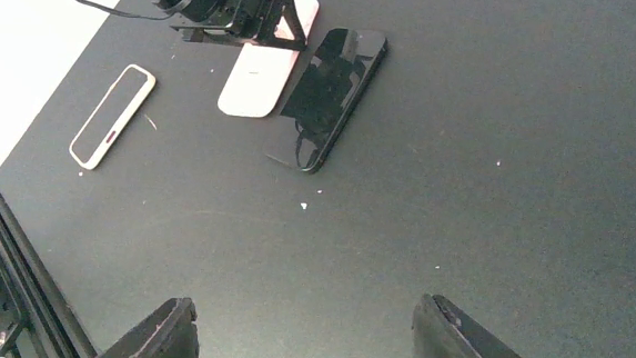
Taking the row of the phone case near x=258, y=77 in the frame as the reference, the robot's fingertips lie below it.
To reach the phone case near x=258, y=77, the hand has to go left.
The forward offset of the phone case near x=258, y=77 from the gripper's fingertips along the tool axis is 380 mm.
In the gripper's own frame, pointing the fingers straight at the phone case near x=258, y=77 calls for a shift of 47 mm to the left and 42 mm down.
